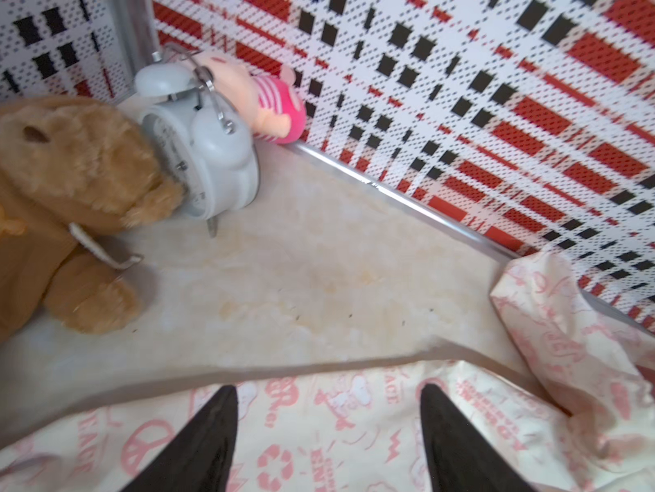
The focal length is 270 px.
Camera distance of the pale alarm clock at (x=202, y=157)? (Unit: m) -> 0.220 m.
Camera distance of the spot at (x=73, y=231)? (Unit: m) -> 0.212 m.
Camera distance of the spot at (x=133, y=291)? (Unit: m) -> 0.229 m.
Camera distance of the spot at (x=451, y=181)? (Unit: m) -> 0.449 m.
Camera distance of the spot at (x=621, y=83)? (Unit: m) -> 0.293 m.
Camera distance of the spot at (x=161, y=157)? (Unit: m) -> 0.273 m.
